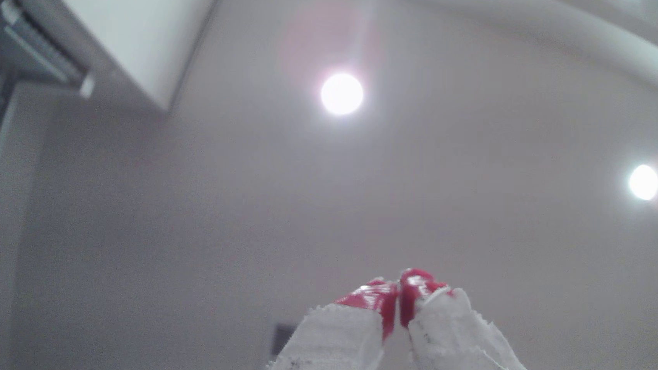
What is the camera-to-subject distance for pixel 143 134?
789mm

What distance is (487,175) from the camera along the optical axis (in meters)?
0.774

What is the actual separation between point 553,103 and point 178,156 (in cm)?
68.5

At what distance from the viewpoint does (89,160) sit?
0.782 m

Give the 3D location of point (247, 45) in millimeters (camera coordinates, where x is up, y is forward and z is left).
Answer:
(251, 815, 148)

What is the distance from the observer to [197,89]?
80.0 centimetres

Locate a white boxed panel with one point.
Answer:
(130, 30)

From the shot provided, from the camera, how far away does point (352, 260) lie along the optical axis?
0.747 metres

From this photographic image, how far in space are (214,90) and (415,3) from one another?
405mm

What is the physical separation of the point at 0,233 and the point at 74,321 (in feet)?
0.839

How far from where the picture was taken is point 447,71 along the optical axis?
0.808 metres

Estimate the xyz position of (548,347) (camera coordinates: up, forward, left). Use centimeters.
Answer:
(-28.7, 71.4, -37.9)

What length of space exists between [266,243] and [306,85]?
0.275 metres

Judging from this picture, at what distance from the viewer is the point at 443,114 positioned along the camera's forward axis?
79.3 cm

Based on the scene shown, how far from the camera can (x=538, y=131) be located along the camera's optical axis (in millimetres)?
789
